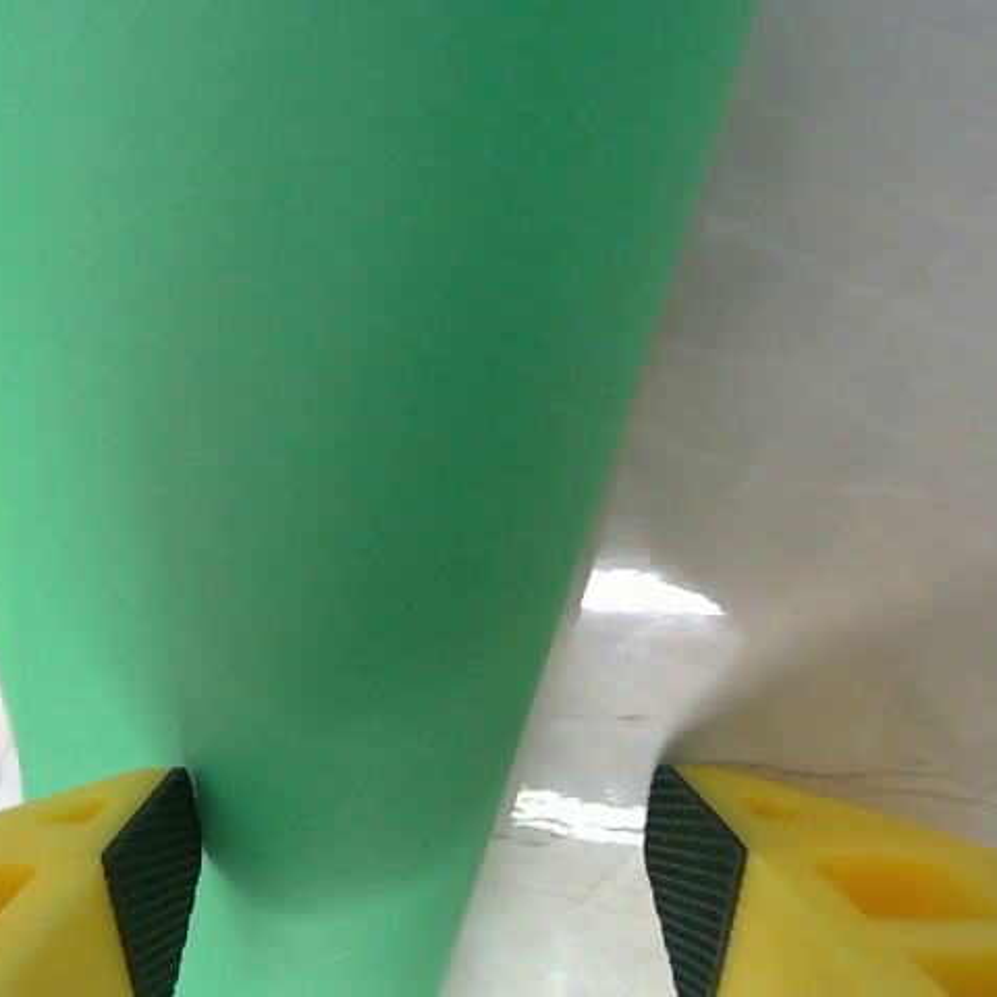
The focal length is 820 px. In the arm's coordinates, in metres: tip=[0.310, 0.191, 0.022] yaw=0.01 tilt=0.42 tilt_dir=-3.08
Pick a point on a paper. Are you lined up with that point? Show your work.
Paper: pixel (293, 416)
Going straight down, the gripper lands at: (445, 764)
Gap right in the image ≈ -0.017 m
Gap up in the image ≈ 0.043 m
Image right, in the arm's axes = (cos(yaw), sin(yaw)) = (cos(0.01), sin(0.01)) = (1.000, 0.010)
Image up, in the arm's axes = (-sin(yaw), cos(yaw)) = (-0.010, 1.000)
Move = gap right × image right + gap up × image up = -0.017 × (1.000, 0.010) + 0.043 × (-0.010, 1.000) = (-0.017, 0.043) m
New position = tip + move = (0.310, 0.191) + (-0.017, 0.043) = (0.293, 0.234) m
Distance to move = √((-0.017)² + 0.043²) = 0.046 m
Lined up (within 0.02 m)? 0.046 ≥ 0.02, so no
